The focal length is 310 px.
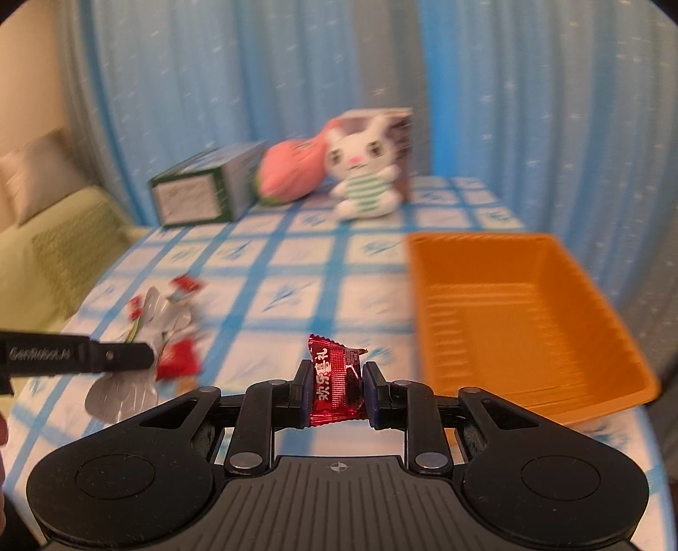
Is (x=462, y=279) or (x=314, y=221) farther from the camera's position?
(x=314, y=221)

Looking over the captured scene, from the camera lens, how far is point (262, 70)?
75.8cm

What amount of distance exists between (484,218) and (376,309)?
1.055ft

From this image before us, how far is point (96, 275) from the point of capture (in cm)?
101.5

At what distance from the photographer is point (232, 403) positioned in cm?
8.8

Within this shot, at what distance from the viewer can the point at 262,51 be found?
2.338 feet

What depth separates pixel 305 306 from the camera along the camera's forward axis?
39.7 centimetres

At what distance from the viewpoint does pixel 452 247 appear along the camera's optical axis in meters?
0.378

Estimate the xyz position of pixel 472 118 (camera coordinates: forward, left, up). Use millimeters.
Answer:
(667, -340, 443)

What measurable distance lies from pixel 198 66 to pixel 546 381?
1146 mm

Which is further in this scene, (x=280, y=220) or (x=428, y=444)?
(x=280, y=220)

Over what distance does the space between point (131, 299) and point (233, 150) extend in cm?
44.3

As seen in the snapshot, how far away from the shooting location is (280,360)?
331 mm

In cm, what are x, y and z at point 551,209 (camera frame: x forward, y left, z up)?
(67.7, -56.0, 22.1)

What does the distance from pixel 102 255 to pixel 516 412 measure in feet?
4.668

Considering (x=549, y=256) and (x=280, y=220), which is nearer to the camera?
(x=549, y=256)

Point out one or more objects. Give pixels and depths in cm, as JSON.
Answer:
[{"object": "red candy", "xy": [337, 381], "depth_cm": 13.2}, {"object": "orange tray", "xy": [521, 313], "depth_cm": 34.1}]

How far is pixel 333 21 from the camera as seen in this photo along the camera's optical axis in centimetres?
61.9
